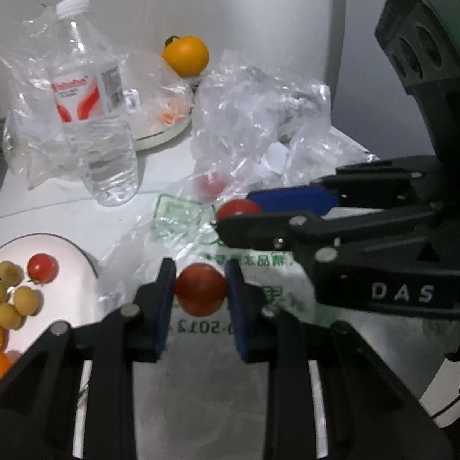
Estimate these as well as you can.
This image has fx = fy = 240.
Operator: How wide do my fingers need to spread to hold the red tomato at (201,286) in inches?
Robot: 1.0
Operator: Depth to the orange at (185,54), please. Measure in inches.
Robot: 15.2
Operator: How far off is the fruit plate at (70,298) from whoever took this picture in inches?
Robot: 6.8
